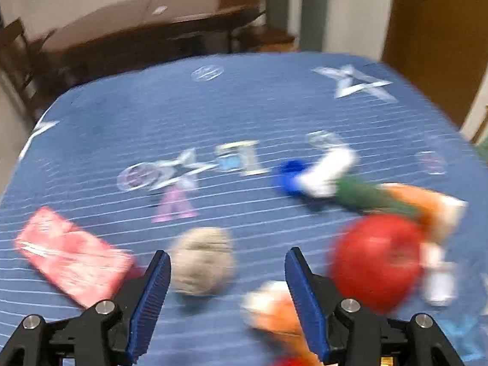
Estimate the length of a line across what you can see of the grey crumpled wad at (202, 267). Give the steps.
Real size ≈ 4.9 cm
Endpoints: (200, 227), (205, 295)
Size in pixels = sqrt((205 - 200)^2 + (295 - 227)^2) = 68 px
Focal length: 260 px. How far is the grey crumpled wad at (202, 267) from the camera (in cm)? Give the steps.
Depth = focal length * real size / size in pixels = 260 * 4.9 / 68 = 18.7 cm
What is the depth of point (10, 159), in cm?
118.1
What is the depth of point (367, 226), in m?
0.153
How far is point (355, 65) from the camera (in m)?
0.452
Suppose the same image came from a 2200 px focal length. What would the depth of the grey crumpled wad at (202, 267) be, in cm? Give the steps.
Depth = focal length * real size / size in pixels = 2200 * 4.9 / 68 = 158.5 cm
